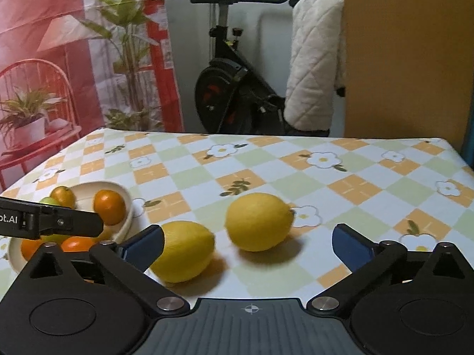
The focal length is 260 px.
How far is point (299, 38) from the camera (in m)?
0.763
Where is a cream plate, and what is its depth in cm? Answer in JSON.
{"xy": [84, 191], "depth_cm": 34.8}
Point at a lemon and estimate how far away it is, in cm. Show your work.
Location: (259, 220)
Edge pixels: (225, 222), (292, 222)
Size in pixels = 292 - 225 = 67 px
True size ≈ 6.2 cm
Distance = focal length × true size / size in pixels = 260 × 6.2 / 67 = 24.1 cm
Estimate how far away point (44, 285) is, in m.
0.049
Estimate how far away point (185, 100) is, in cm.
161.5
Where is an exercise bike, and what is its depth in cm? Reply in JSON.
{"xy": [235, 100], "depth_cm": 131.1}
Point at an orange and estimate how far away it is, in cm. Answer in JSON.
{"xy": [63, 194], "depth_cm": 30.5}
